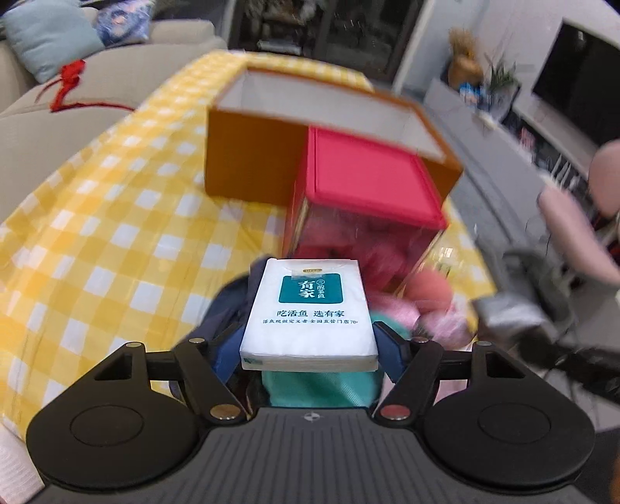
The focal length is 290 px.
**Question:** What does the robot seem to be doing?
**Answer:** It seems to be picking up or moving a small white packet above a table.

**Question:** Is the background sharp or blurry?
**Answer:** The background is somewhat blurry.

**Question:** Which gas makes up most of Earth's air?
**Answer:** Nitrogen makes up most of Earth's air.

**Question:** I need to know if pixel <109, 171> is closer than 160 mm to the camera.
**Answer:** No.

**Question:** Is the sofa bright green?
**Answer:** No, the sofa is a pale beige or grey.

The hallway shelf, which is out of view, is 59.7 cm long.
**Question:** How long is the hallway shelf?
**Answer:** The hallway shelf is 59.7 cm long.

